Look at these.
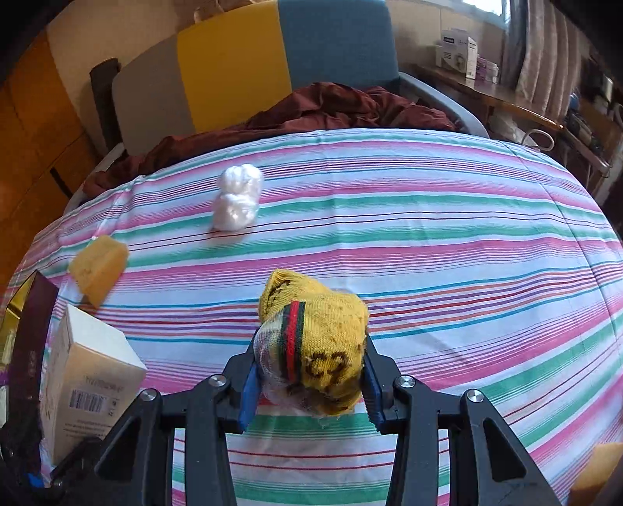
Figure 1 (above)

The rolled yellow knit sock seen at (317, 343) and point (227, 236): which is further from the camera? point (227, 236)
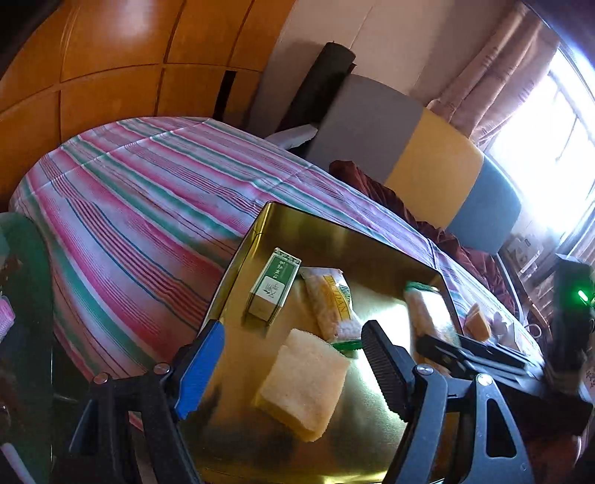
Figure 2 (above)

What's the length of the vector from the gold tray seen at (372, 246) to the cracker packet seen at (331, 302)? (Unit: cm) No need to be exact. 11 cm
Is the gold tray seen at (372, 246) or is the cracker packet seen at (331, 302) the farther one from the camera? the gold tray
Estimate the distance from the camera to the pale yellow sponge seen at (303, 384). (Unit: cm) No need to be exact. 14 cm
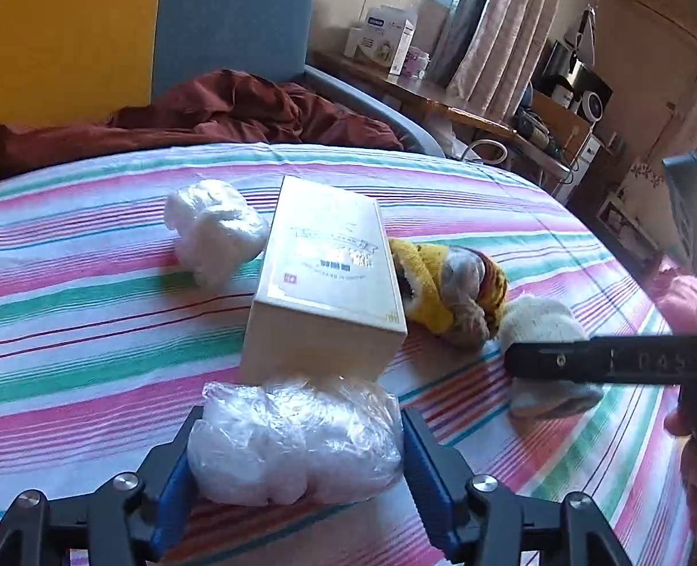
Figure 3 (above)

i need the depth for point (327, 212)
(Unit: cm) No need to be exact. 16 cm
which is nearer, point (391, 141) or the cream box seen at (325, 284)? the cream box seen at (325, 284)
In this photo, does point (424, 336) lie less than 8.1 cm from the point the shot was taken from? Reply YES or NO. NO
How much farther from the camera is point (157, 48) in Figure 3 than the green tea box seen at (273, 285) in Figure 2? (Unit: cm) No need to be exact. 34 cm
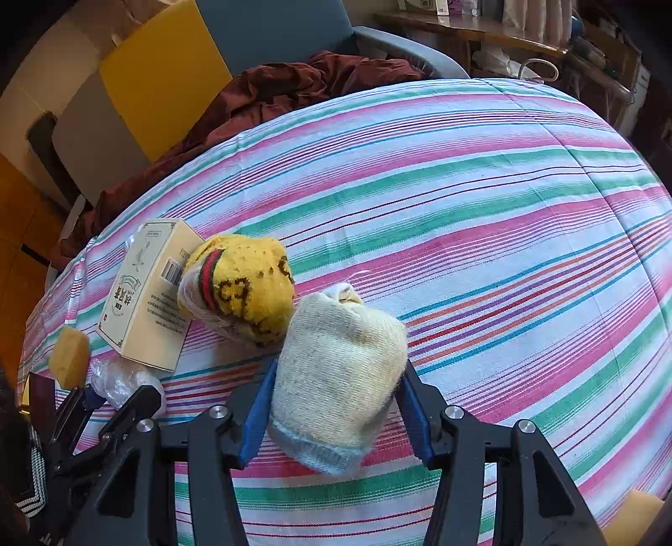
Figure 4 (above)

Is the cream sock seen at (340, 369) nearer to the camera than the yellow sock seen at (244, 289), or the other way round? the cream sock
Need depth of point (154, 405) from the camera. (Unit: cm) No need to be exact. 12 cm
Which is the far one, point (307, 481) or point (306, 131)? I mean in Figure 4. point (306, 131)
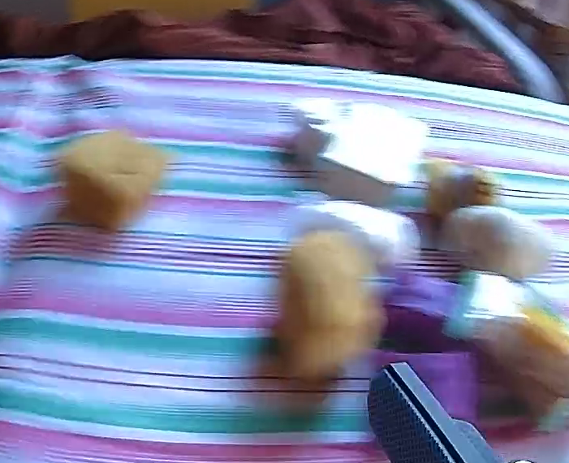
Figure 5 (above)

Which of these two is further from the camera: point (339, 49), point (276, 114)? point (339, 49)
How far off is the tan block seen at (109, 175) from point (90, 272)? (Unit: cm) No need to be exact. 6 cm
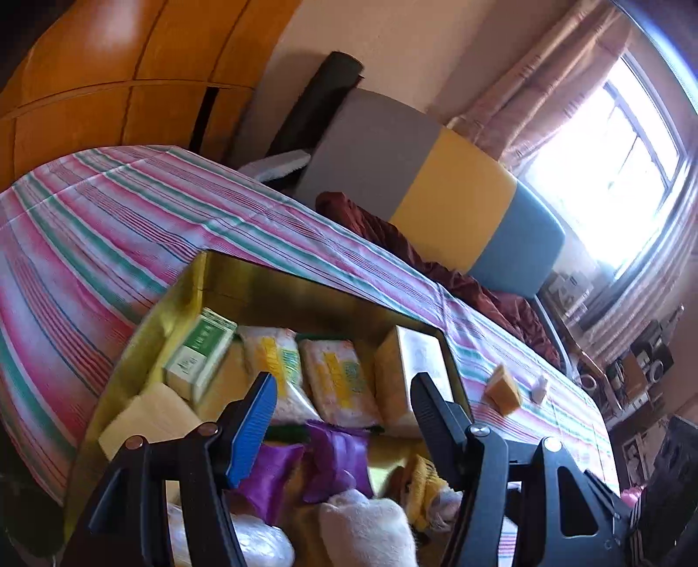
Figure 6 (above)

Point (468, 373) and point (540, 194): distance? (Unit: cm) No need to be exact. 132 cm
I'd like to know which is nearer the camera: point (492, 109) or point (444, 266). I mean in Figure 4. point (444, 266)
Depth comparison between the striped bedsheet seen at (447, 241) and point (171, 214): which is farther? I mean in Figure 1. point (171, 214)
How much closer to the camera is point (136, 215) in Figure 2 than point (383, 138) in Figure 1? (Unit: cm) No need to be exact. 4 cm
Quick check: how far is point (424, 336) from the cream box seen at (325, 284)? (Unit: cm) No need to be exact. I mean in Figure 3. 9 cm
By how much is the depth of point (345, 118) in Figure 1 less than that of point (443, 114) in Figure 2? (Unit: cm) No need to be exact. 38 cm
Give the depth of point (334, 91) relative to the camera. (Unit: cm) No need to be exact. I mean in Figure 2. 85 cm
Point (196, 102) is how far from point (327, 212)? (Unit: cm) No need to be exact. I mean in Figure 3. 34 cm
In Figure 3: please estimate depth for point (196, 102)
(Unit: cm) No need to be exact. 37 cm
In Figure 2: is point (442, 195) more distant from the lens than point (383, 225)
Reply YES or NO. YES
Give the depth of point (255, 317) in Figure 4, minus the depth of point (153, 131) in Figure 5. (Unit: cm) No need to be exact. -27 cm
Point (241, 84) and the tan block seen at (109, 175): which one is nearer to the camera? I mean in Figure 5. the tan block seen at (109, 175)
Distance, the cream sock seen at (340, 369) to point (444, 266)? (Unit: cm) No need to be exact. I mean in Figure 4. 9 cm
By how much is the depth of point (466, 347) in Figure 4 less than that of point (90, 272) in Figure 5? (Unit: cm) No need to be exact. 16 cm
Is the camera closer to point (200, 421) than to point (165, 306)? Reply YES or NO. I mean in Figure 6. YES
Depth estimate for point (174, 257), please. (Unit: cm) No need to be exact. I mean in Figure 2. 23 cm
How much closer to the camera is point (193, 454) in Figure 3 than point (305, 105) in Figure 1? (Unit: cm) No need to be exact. 32 cm
